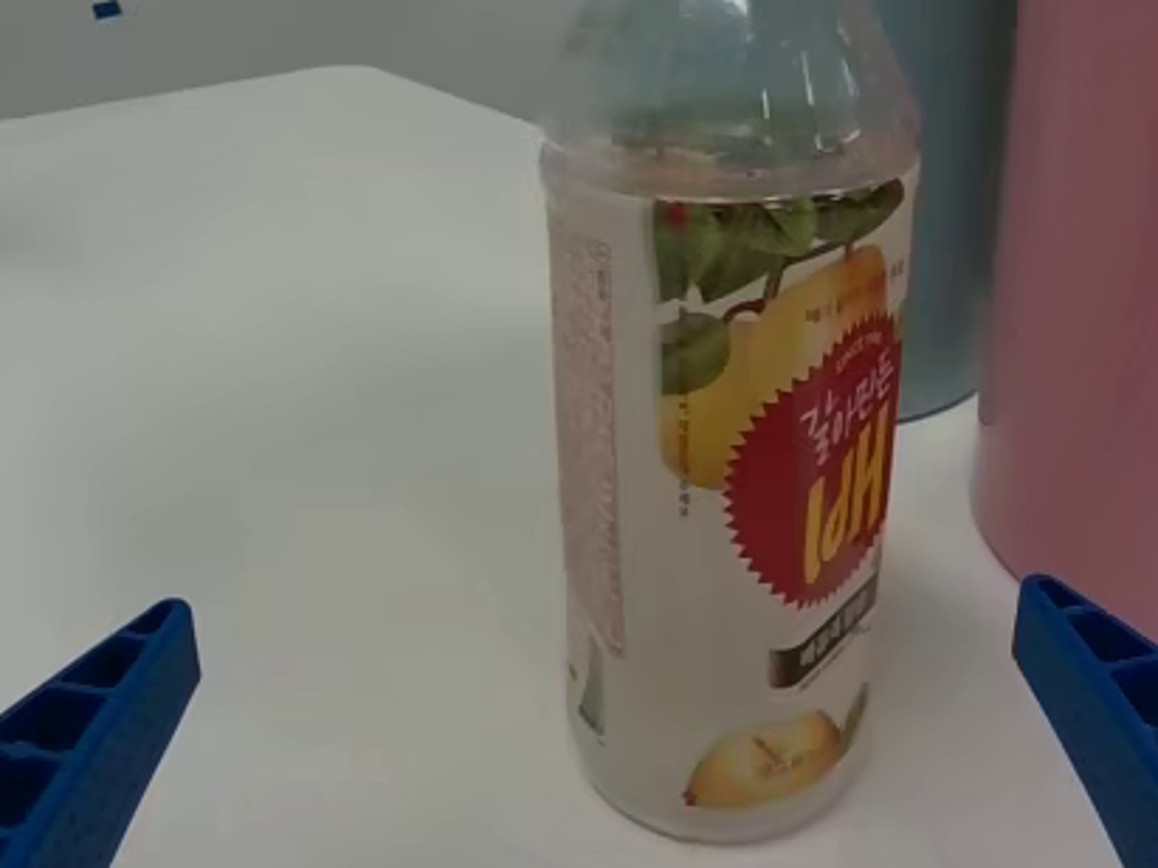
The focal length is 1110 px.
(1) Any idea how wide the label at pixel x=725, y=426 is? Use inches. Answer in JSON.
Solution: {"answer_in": 2.5}
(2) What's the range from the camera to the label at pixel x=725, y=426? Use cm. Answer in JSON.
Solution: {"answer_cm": 18.8}
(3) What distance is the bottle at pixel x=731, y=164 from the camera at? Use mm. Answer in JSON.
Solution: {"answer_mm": 169}
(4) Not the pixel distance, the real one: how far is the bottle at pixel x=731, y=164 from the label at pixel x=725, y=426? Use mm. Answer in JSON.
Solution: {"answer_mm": 46}
